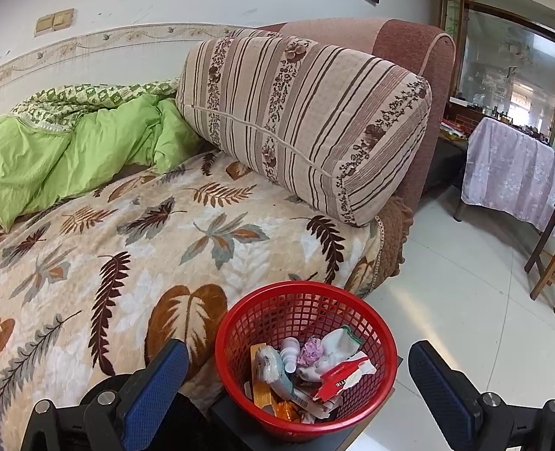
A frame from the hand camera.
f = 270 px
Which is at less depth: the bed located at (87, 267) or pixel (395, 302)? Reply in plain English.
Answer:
Depth-wise, of the bed located at (87, 267) and pixel (395, 302), the nearer is the bed located at (87, 267).
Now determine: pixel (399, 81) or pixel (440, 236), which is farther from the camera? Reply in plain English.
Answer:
Checking pixel (399, 81) against pixel (440, 236), the farther from the camera turns out to be pixel (440, 236).
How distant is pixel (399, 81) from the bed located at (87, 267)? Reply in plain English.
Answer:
The Euclidean distance from the bed located at (87, 267) to pixel (399, 81) measures 607 mm.
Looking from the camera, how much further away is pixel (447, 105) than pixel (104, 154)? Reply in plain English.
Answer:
Pixel (447, 105) is more remote from the camera than pixel (104, 154) by 1611 mm.
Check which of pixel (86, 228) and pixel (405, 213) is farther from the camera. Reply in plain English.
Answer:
Out of pixel (86, 228) and pixel (405, 213), the one further from the camera is pixel (405, 213).
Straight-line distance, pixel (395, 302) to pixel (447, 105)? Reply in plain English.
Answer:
The segment joining pixel (395, 302) and pixel (447, 105) has a length of 2574 mm.
